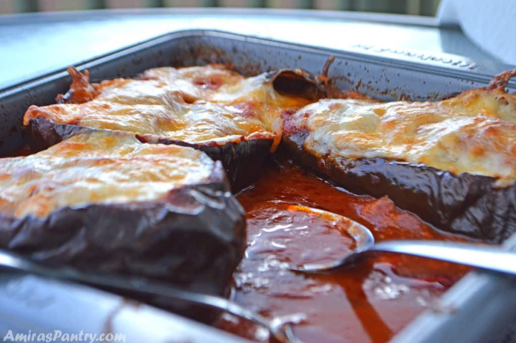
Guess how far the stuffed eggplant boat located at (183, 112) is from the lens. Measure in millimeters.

348 mm

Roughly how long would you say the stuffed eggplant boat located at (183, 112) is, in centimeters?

14 cm

